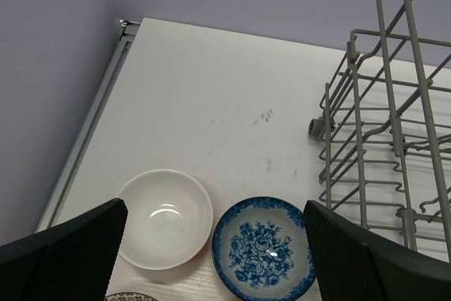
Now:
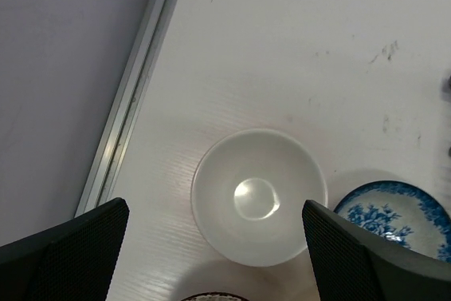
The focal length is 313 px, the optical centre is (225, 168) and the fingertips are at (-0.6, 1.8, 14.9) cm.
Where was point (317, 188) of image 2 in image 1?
[208, 210]
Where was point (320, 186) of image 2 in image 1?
[208, 207]
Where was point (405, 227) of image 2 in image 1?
[287, 237]
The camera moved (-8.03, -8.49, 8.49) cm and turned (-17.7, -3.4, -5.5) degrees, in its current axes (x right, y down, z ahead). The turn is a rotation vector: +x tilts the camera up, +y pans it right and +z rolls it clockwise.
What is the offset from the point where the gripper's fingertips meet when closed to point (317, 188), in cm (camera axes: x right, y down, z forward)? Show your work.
In image 1: (208, 210)
Lens distortion: small
Corrected for the turn = (208, 210) rotated by (17.7, 3.4, 5.5) degrees = (227, 112)
Parallax in x = 227 - 317 = -90 px
Pixels from centre = 227 - 225 = 2 px
Depth = (focal length * move right - pixels from centre * move ahead) / parallax = (313 * (-8.03) - 2 * 8.49) / (-90) = (-2513.39 - 16.98) / (-90) = -2530.37 / (-90) = 28.1 cm
Right of the camera = (x - centre x) * depth / focal length = (317 - 225) * 28.1 / 313 = 8.3 cm
Down from the camera = (y - centre y) * depth / focal length = (188 - 168) * 28.1 / 313 = 1.8 cm
From the fingertips = (right, down, depth) - fingertips = (8.3, 1.8, 28.1) - (-0.6, 1.8, 14.9) = (8.9, 0.0, 13.2) cm
Between the fingers? no
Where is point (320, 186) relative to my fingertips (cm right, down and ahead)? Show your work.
In image 1: (208, 207)
Lens distortion: small
Corrected for the turn = (208, 207) rotated by (17.7, 3.4, 5.5) degrees = (228, 109)
Parallax in x = 228 - 320 = -92 px
Pixels from centre = 228 - 225 = 3 px
Depth = (focal length * move right - pixels from centre * move ahead) / parallax = (313 * (-8.03) - 3 * 8.49) / (-92) = (-2513.39 - 25.47) / (-92) = -2538.86 / (-92) = 27.6 cm
Right of the camera = (x - centre x) * depth / focal length = (320 - 225) * 27.6 / 313 = 8.4 cm
Down from the camera = (y - centre y) * depth / focal length = (186 - 168) * 27.6 / 313 = 1.6 cm
From the fingertips = (right, down, depth) - fingertips = (8.4, 1.6, 27.6) - (-0.6, 1.8, 14.9) = (9.0, -0.2, 12.7) cm
Between the fingers? no
